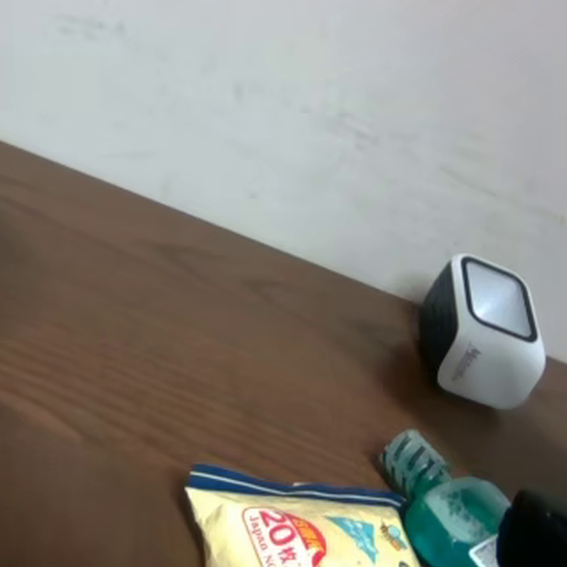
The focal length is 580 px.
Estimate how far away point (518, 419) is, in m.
0.512
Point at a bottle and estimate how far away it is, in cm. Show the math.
Location: (458, 505)
Edge pixels: (429, 564), (504, 494)
Apparent size = √((504 − 429)² + (564 − 494)²) = 103 px
Actual size ≈ 6.1 cm
Depth = focal length × actual size / apparent size = 580 × 6.1 / 103 = 34.3 cm
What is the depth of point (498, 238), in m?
0.597
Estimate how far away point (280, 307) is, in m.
0.516
